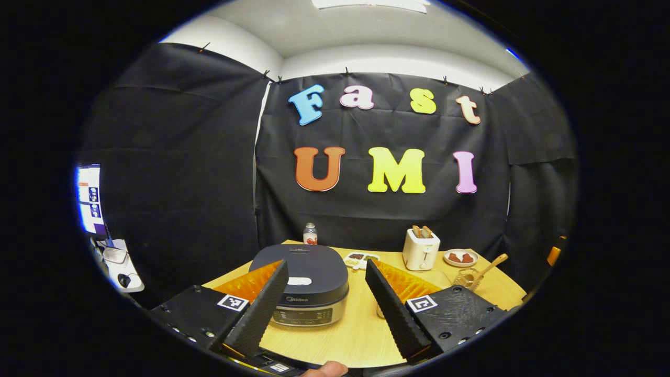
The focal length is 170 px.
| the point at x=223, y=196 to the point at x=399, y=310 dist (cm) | 102 |
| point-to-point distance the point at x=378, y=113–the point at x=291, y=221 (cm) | 90 |
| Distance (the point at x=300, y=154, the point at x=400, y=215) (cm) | 70 |
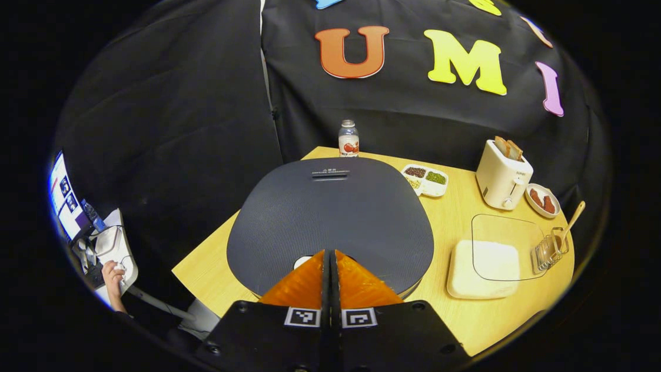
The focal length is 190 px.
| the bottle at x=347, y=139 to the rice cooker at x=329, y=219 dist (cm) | 40 |
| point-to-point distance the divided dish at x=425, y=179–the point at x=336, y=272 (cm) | 51 |
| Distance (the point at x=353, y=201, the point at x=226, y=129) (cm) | 77 |
